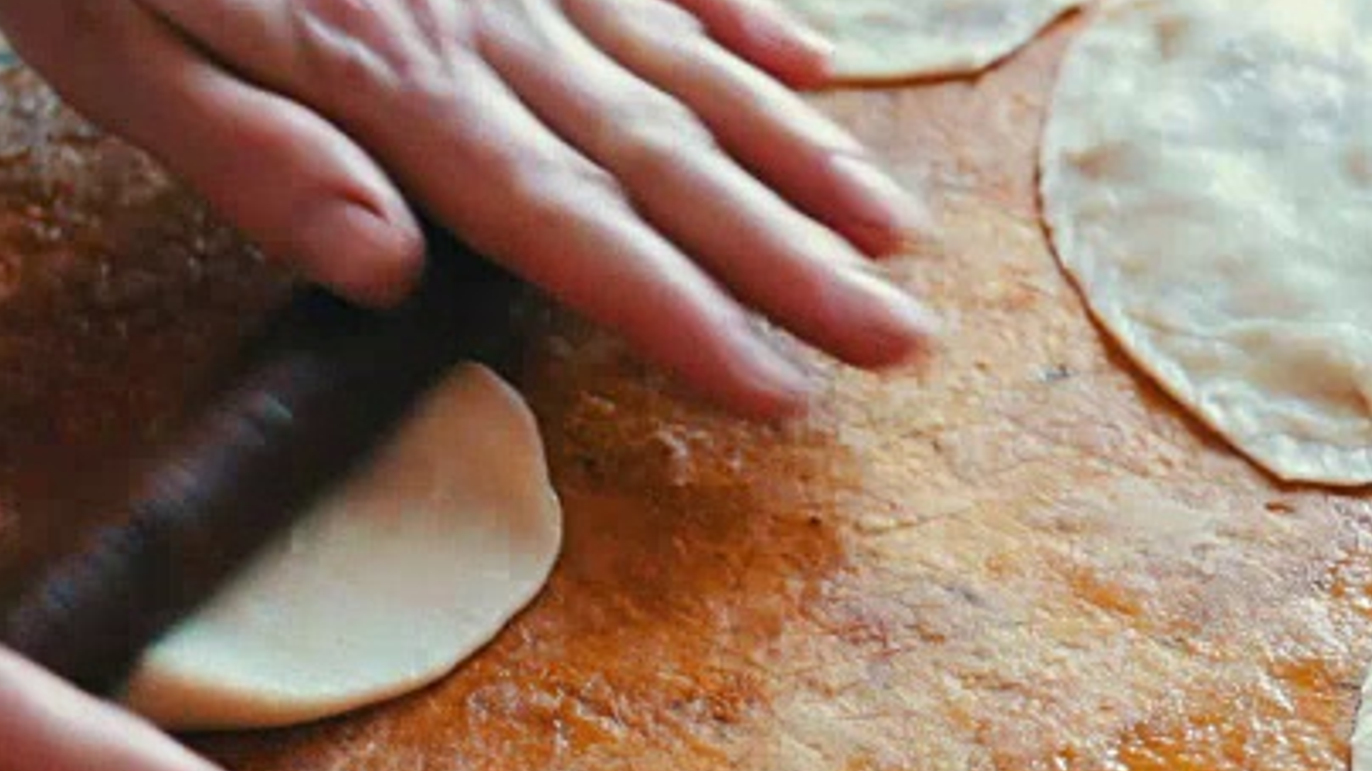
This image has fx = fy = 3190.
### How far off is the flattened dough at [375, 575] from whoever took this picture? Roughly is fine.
502 mm

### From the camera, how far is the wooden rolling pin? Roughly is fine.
491 mm

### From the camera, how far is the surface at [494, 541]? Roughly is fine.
507 mm

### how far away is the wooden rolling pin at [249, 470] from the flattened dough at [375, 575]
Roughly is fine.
27 mm

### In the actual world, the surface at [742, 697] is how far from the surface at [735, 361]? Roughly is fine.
56 mm

